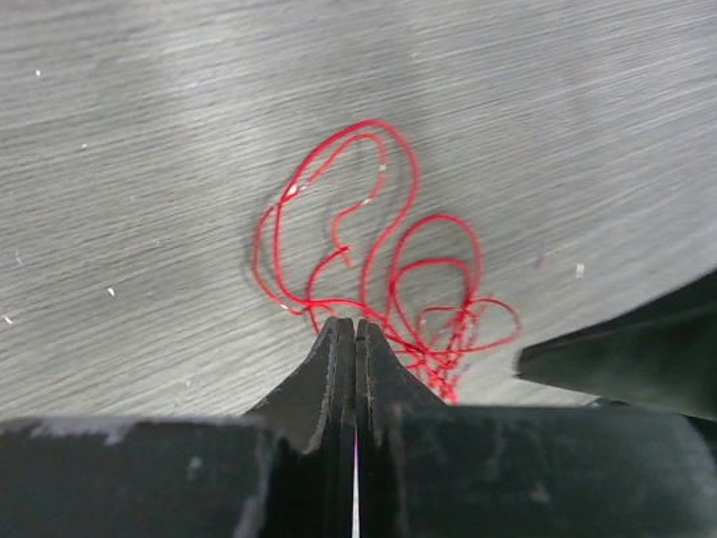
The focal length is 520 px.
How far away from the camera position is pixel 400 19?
0.724 ft

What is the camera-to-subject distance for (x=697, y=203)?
0.34m

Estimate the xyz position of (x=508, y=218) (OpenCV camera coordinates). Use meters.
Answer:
(0.079, -0.027, 0.271)

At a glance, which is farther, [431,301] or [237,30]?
[431,301]

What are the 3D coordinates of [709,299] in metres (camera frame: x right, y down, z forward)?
(0.108, 0.010, 0.156)

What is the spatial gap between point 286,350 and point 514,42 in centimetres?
18.2

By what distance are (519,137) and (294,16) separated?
128mm

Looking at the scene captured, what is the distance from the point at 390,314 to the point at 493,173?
0.09m

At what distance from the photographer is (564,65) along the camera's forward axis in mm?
265

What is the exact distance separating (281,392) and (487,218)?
0.20 m

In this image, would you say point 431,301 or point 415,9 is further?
point 431,301

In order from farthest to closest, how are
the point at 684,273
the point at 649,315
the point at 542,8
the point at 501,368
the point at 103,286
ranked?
the point at 684,273
the point at 501,368
the point at 542,8
the point at 103,286
the point at 649,315

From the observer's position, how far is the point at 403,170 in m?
0.24

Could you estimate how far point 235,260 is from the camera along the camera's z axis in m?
0.21

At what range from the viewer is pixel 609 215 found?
30.5 cm

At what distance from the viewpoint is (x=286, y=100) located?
0.681ft

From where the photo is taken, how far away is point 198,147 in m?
0.20

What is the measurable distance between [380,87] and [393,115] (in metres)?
0.01

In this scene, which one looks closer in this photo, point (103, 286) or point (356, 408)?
point (356, 408)

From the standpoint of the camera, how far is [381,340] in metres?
0.12

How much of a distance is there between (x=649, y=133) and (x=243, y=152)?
244 millimetres

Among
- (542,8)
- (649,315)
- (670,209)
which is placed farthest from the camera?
(670,209)

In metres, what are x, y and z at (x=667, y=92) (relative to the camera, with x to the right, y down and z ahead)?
(0.185, -0.105, 0.305)
